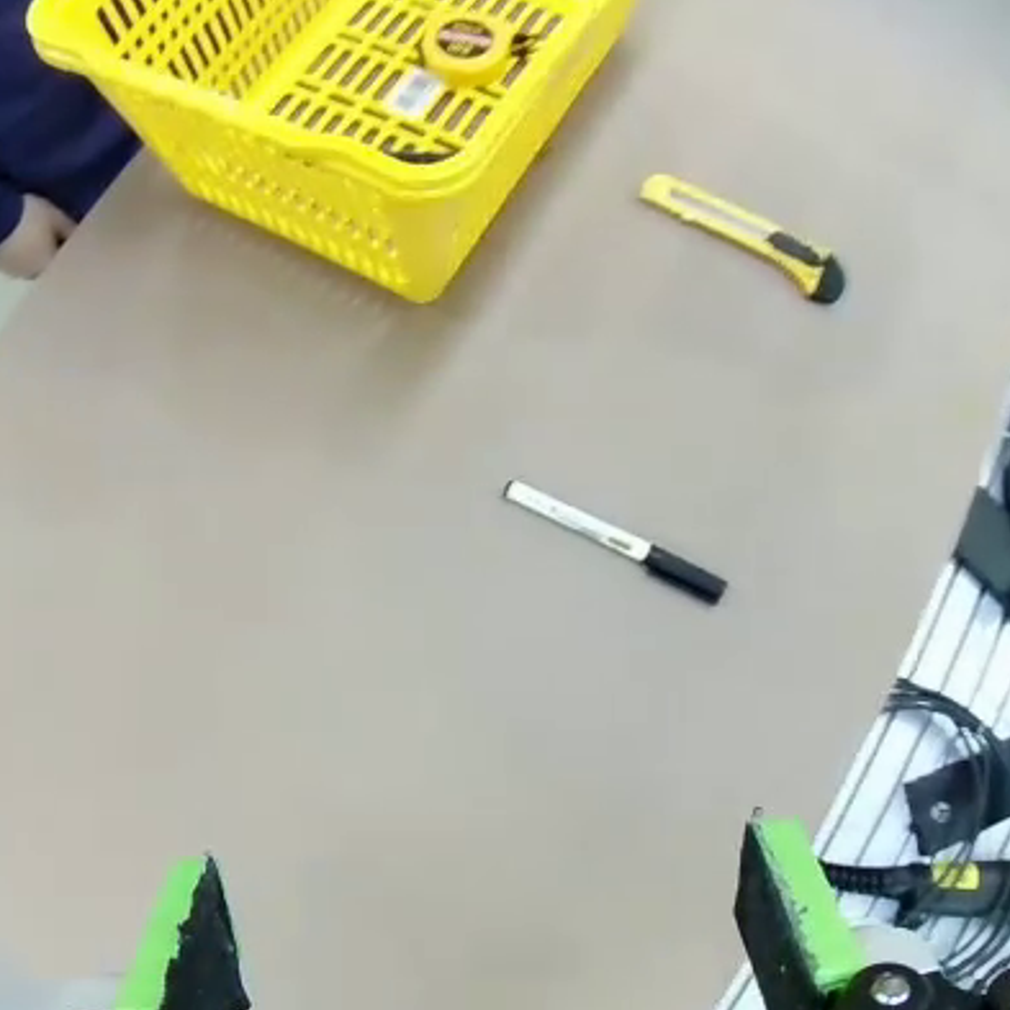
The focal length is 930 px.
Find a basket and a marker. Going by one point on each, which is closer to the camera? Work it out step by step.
Basket: at (273, 78), depth ~ 57.3 cm
Marker: at (666, 566), depth ~ 50.9 cm
Comparison: 50.9 < 57.3
Answer: marker
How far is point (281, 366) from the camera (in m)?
0.55
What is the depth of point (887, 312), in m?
0.54
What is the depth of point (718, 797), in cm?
49.4
